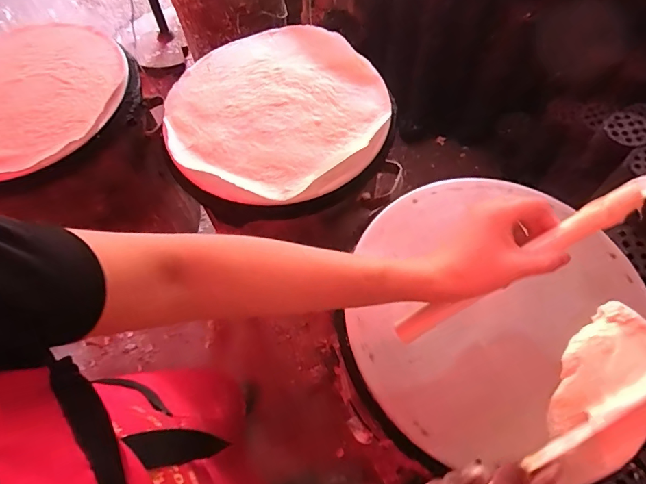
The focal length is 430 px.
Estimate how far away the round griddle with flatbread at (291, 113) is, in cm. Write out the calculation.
Edges: (163, 125), (392, 125)
Real size ≈ 38.9 cm
Size in pixels = 392 − 163 = 229 px
Depth = focal length × real size ÷ size in pixels = 430 × 38.9 ÷ 229 = 73.0 cm
